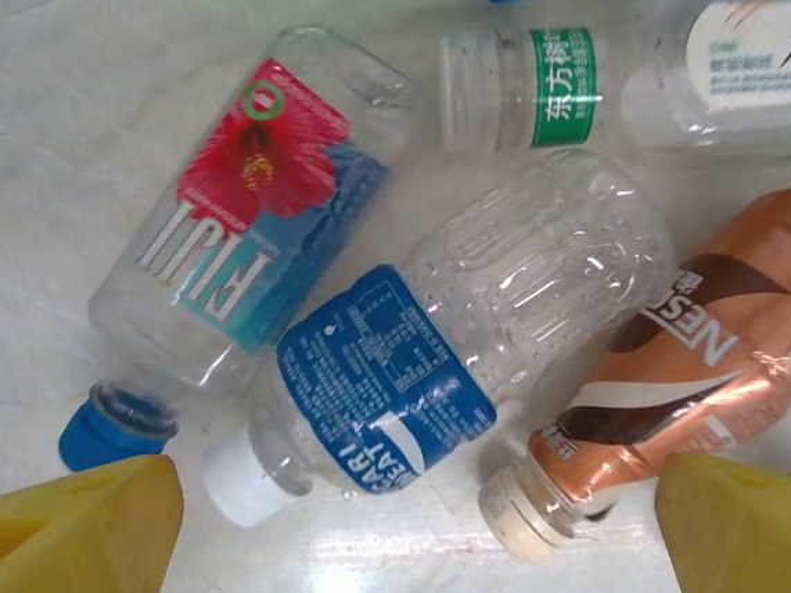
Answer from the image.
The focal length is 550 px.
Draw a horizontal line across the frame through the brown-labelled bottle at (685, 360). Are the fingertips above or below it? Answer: The fingertips appear below the brown-labelled bottle at (685, 360) in the frame.
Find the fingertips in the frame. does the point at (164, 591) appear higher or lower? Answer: In the frame, the point at (164, 591) appears lower than the fingertips.
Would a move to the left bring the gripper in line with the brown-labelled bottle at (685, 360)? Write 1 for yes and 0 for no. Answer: 0
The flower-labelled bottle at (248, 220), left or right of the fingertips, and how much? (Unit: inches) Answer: Should be 1.9 inches to the left.
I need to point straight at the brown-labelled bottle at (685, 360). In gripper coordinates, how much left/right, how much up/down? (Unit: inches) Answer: It's 3.3 inches to the right and 0.9 inches down.
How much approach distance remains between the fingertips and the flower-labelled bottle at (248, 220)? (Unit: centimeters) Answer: Around 8.4 centimeters forward.
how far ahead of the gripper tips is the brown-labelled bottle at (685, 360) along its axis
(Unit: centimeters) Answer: Approx. 7.1 centimeters.
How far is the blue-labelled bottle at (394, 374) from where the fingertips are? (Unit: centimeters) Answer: Around 6.0 centimeters, I'd say.
